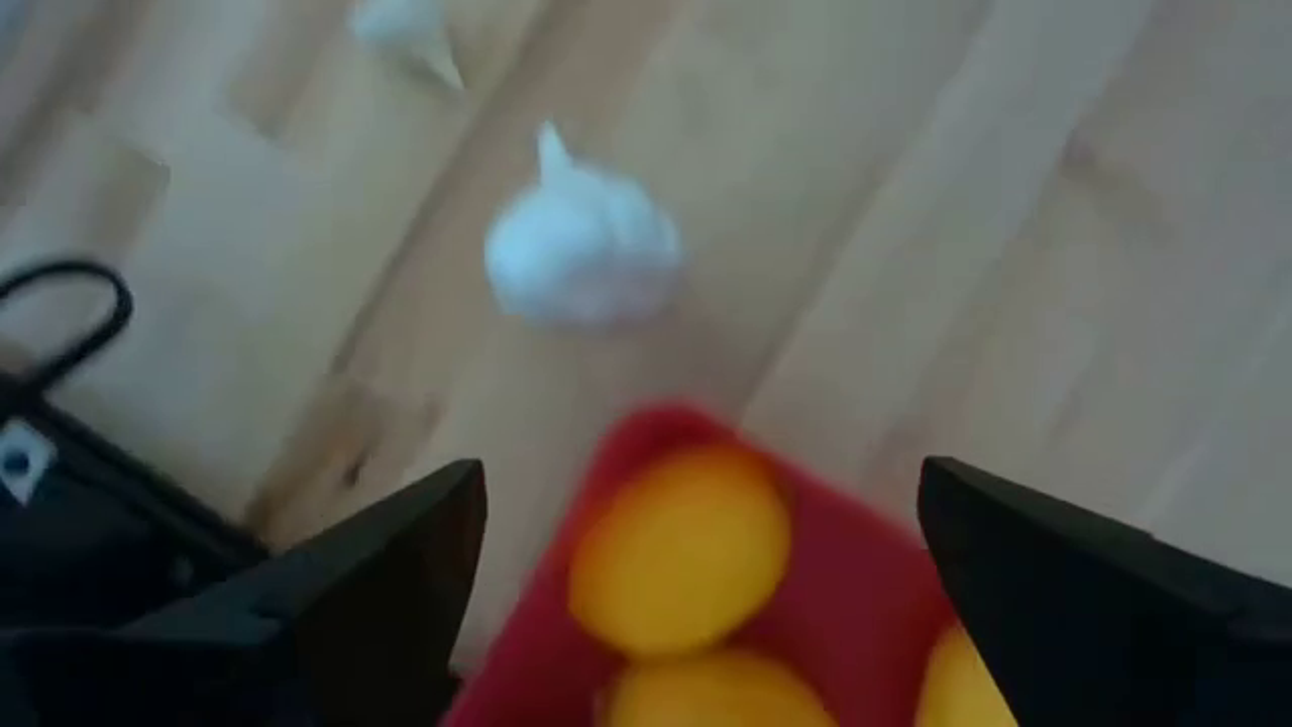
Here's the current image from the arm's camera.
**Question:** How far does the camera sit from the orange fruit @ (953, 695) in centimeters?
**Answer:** 20

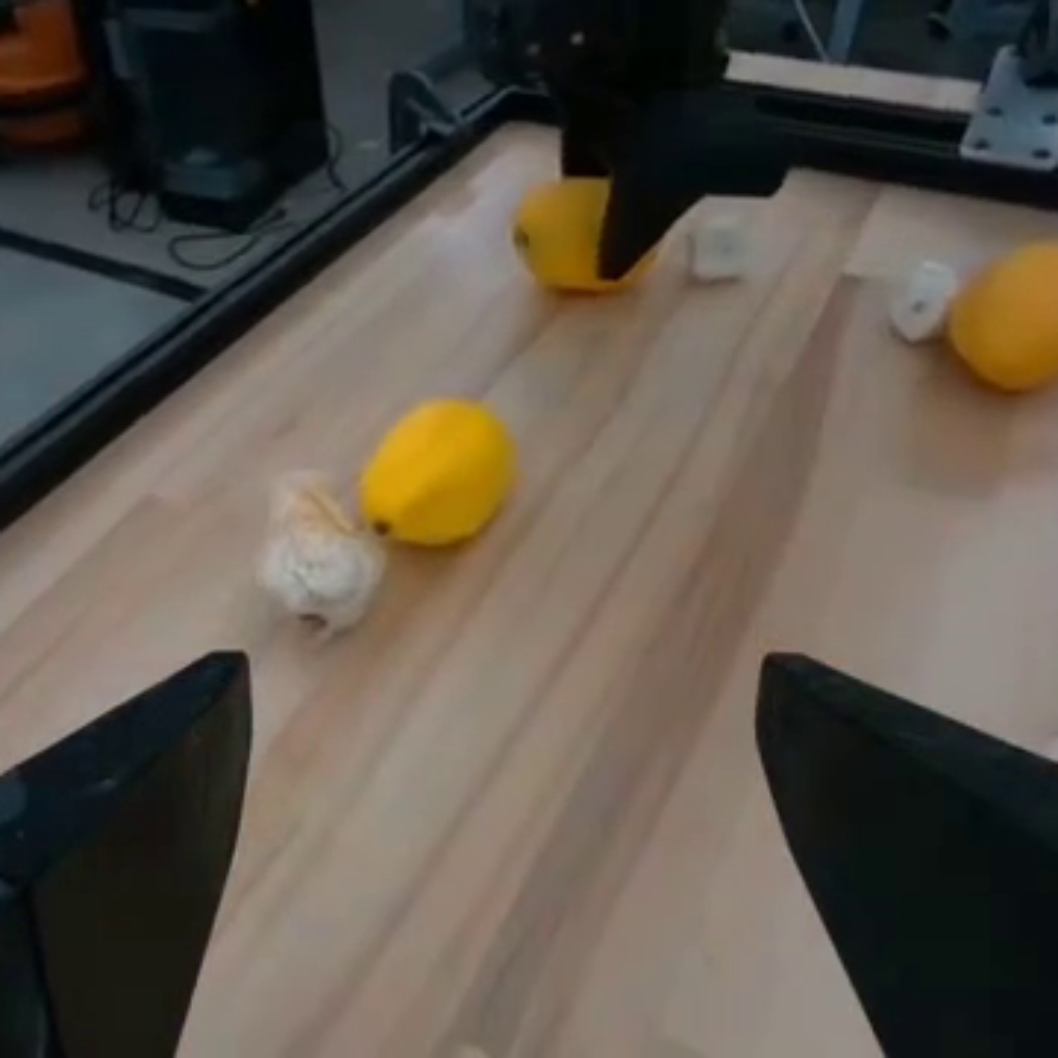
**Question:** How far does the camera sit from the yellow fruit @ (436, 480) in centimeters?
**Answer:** 33

